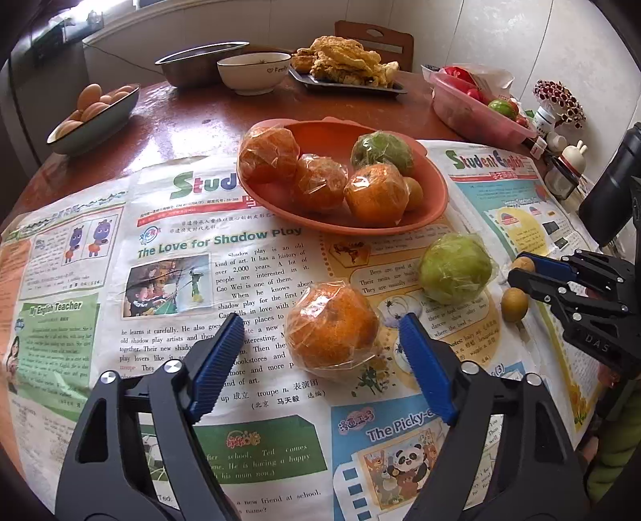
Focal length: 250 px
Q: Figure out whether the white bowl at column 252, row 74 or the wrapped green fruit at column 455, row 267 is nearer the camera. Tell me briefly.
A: Going with the wrapped green fruit.
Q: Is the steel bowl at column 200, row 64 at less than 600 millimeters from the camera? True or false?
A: True
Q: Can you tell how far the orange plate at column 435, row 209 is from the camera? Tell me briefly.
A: Somewhere near 160 millimeters.
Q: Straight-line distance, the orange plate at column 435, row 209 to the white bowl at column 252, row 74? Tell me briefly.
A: That's roughly 294 millimeters.
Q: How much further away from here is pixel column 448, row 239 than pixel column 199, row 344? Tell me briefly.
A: The gap is 45 millimeters.
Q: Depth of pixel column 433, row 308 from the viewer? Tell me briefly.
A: Estimated at 139 millimeters.
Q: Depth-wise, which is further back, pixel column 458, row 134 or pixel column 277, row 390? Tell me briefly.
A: Pixel column 458, row 134 is the farther one.
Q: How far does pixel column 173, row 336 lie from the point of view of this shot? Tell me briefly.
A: It's roughly 111 millimeters from the lens.
